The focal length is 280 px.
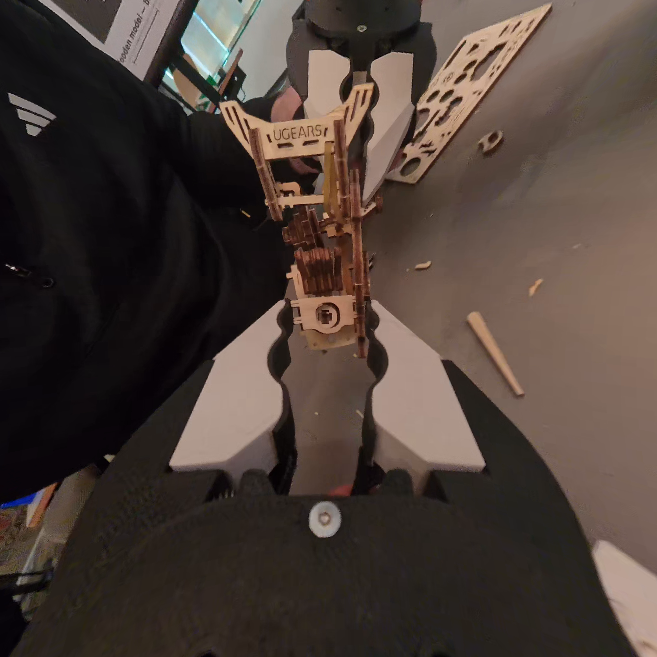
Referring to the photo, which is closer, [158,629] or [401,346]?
[158,629]

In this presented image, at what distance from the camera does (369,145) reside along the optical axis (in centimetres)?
14.6

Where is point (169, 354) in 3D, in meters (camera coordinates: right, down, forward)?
(-0.156, 0.025, 0.271)

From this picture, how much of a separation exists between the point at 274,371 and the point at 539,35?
337 millimetres

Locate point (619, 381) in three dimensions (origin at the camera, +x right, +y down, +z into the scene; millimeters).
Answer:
(122, 22, 115)

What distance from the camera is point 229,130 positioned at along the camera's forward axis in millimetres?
328

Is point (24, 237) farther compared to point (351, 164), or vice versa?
point (24, 237)

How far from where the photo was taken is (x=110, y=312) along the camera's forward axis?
230mm

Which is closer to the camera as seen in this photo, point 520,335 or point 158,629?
point 158,629

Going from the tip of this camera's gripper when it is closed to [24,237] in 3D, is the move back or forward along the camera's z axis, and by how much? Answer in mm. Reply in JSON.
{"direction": "forward", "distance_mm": 41}

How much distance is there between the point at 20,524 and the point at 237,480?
504.3 cm

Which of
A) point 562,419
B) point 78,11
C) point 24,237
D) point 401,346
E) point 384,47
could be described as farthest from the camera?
point 78,11

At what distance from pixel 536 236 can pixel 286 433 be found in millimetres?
180

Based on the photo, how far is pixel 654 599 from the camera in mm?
86

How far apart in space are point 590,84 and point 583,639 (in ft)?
0.903

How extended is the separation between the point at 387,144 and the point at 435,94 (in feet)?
0.699

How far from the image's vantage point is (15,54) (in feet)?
0.671

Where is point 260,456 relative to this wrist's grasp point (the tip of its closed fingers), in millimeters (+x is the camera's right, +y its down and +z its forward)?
(-17, 46, -85)

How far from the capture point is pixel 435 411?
0.075 meters

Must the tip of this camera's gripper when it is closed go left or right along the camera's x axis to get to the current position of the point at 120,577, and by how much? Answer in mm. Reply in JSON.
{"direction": "left", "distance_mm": 32}

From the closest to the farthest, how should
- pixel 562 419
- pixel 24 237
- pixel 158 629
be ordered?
1. pixel 158 629
2. pixel 562 419
3. pixel 24 237

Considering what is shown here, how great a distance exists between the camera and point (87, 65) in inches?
9.59

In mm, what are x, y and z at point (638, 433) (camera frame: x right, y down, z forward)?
(120, 40, 107)

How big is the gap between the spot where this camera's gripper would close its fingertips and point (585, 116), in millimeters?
196

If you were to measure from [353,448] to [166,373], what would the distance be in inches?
7.91

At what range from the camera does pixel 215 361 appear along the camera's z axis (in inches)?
3.59

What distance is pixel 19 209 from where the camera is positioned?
0.193 m
